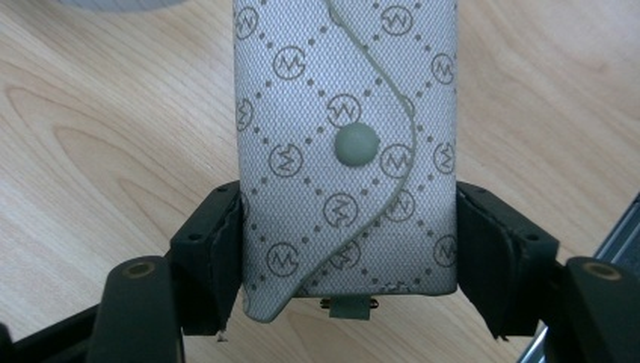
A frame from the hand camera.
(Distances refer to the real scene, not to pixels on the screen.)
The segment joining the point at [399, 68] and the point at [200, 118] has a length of 5in.
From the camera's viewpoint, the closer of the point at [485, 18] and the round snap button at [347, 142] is the round snap button at [347, 142].
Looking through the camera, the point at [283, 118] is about 3in away.
